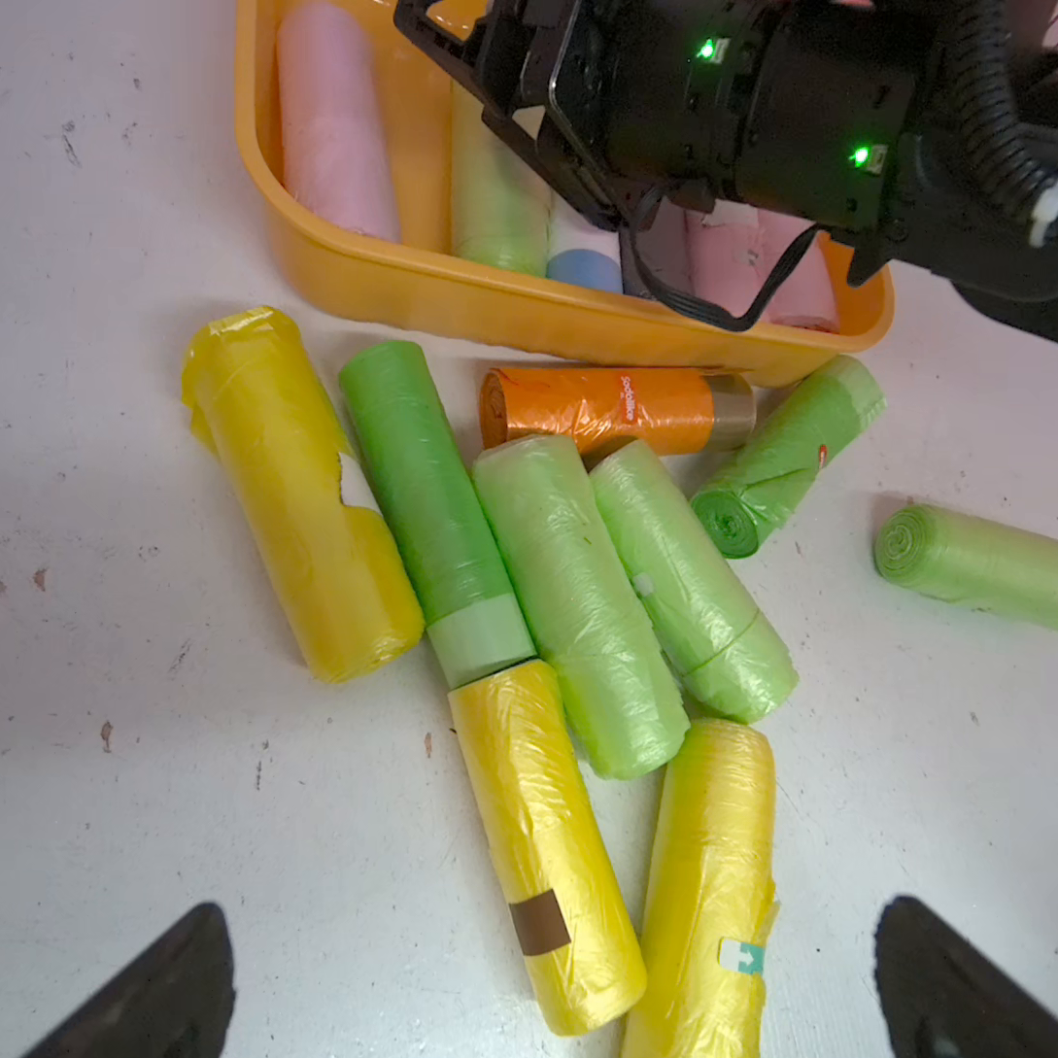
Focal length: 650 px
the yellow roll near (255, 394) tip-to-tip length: 0.143 meters.
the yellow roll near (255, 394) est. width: 0.047 meters.
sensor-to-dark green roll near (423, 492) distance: 0.279 meters.
